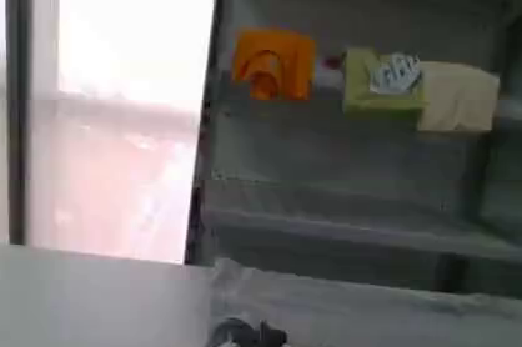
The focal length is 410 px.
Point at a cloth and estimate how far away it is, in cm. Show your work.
Pixel: (275, 53)
Edges: (234, 64), (314, 64)
Size in the image = 314 − 234 = 80 px
Real size ≈ 18.0 cm
Distance = focal length × real size / size in the image = 410 × 18.0 / 80 = 92.2 cm
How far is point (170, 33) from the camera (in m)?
1.426
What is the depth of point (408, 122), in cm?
97.7
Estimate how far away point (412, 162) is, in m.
1.388
